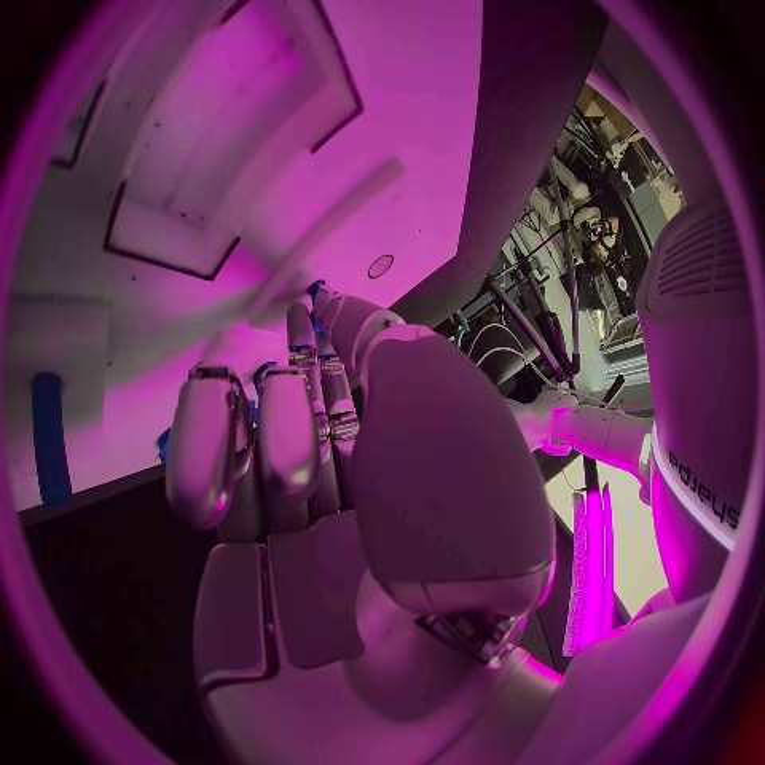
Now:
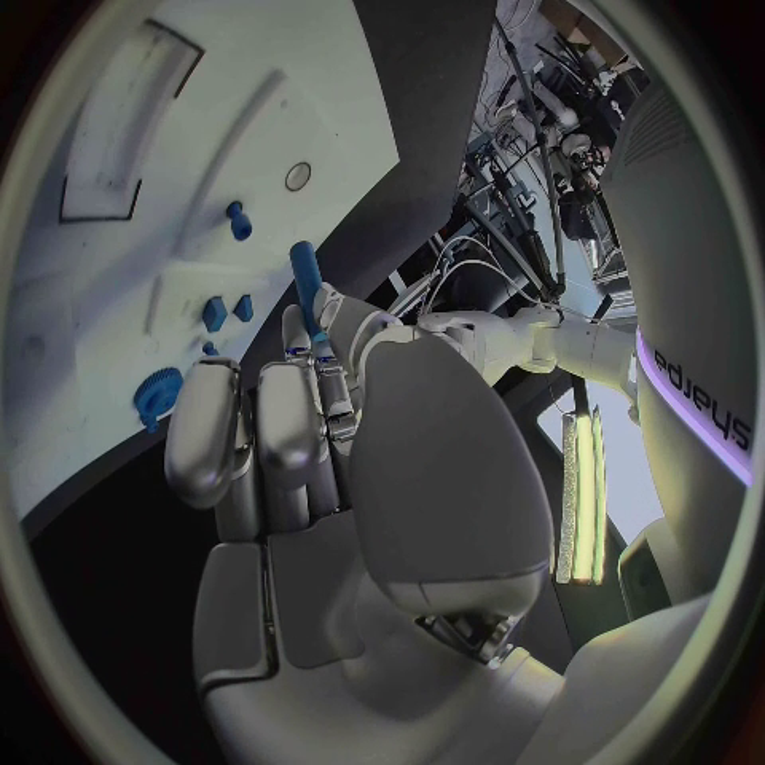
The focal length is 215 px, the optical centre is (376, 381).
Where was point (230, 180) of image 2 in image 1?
[322, 260]
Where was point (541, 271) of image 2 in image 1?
[557, 352]
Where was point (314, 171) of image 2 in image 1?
[394, 262]
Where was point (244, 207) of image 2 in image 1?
[326, 287]
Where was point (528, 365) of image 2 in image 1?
[547, 448]
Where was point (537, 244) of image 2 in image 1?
[556, 327]
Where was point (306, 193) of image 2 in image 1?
[382, 280]
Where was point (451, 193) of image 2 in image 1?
[482, 276]
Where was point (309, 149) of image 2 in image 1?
[397, 241]
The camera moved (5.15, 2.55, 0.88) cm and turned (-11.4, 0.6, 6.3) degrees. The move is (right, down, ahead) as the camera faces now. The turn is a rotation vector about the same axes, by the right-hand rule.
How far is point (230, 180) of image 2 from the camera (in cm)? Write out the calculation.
Match in image 1: (322, 260)
Lens distortion: too large to triangulate
Depth by eye ≈ 9.1 cm
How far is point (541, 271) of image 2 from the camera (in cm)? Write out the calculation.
Match in image 1: (557, 352)
Lens distortion: too large to triangulate
Depth by eye ≈ 49.5 cm
